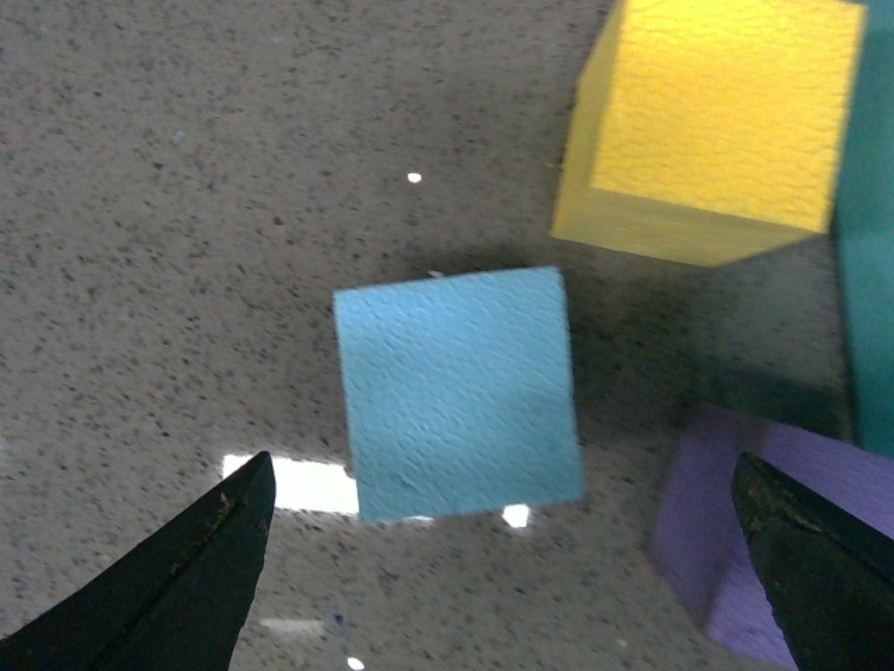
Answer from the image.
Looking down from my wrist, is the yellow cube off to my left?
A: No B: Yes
A: No
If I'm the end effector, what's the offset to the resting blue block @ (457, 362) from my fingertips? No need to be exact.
0.01 metres left; 0.00 metres up; 0.03 metres forward
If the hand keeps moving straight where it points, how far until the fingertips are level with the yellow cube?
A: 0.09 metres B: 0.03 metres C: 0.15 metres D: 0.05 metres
D: 0.05 metres
